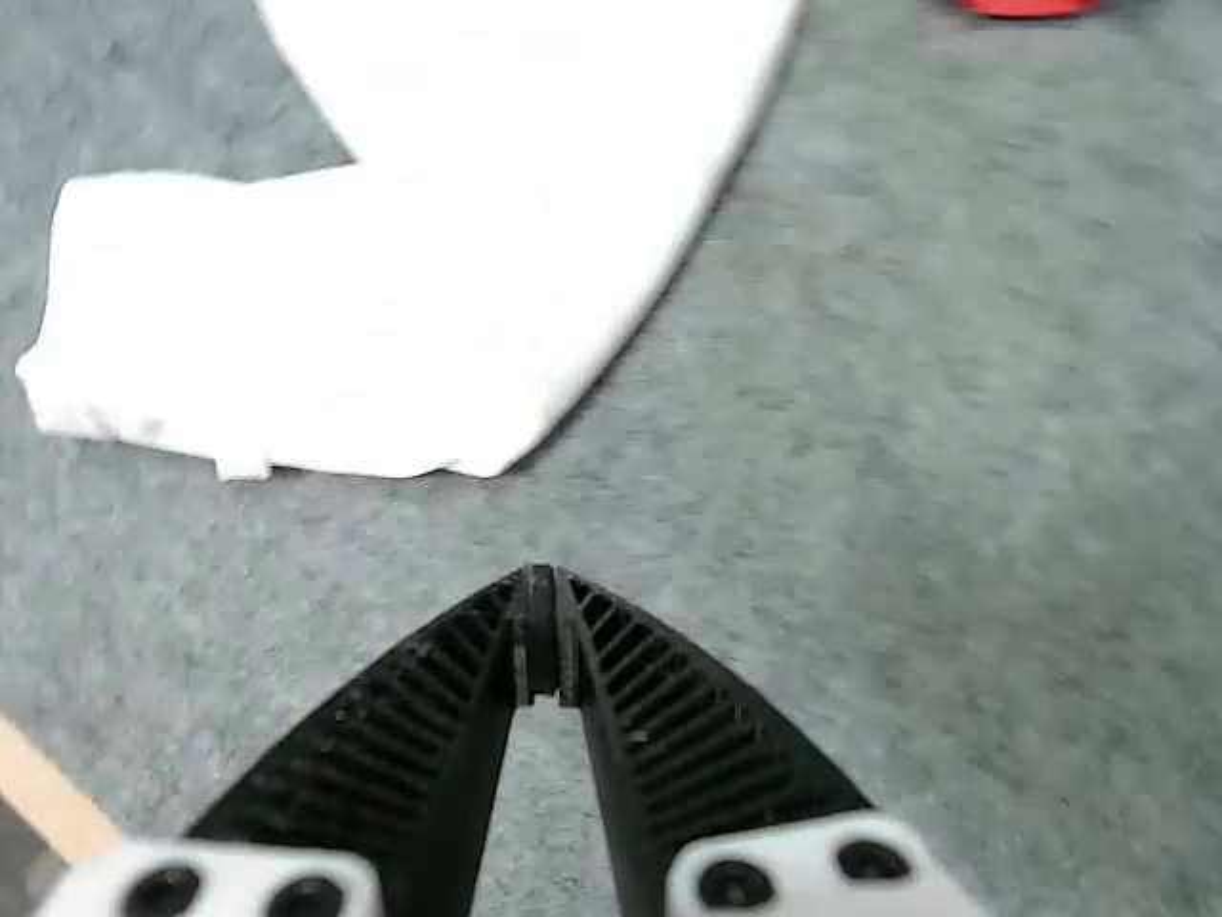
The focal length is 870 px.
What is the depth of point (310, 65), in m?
0.246
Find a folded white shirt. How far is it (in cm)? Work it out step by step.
Pixel: (422, 251)
Edges: (50, 239), (692, 239)
Size in the image = 692 - 50 = 642 px
True size ≈ 18.5 cm
Distance = focal length · true size / size in the image = 870 · 18.5 / 642 = 25.1 cm
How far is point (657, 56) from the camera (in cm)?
22.8
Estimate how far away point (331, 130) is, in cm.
25.2
